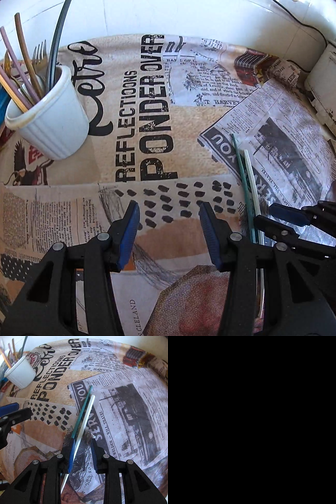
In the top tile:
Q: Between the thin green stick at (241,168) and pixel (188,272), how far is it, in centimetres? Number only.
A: 13.7
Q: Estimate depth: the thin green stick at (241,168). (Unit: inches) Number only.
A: 7.3
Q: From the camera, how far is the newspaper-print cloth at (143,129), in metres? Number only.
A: 0.199
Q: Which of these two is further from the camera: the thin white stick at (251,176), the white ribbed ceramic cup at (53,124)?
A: thin white stick
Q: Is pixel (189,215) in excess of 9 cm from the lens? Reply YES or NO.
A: YES.
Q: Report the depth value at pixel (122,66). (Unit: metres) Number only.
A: 0.256
